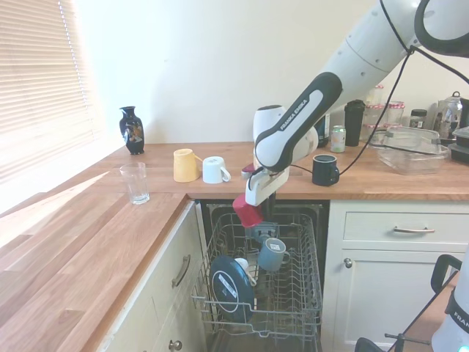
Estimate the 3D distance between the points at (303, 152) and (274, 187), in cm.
19.4
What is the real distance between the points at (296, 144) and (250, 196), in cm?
22.1
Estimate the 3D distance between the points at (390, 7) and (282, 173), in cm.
50.6
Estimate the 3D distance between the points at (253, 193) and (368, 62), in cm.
40.6
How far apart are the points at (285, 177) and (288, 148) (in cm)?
28.6
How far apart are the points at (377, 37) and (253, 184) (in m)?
0.426
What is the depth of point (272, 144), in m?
0.651
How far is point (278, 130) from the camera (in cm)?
64.0
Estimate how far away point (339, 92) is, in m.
0.558
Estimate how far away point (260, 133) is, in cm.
76.9
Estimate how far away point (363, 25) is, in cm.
52.1
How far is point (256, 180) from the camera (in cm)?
77.9
